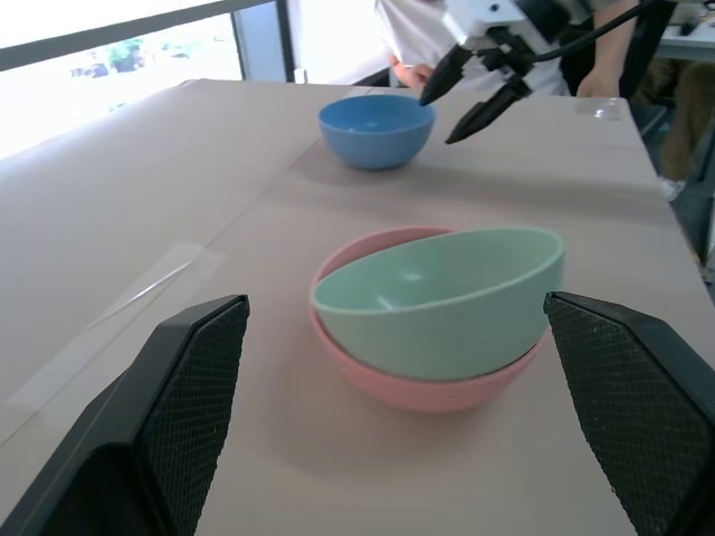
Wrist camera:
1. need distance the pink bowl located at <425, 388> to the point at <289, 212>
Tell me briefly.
The distance is about 26.3 cm.
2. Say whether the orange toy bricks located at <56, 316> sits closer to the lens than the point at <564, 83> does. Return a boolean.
I can't spot any orange toy bricks.
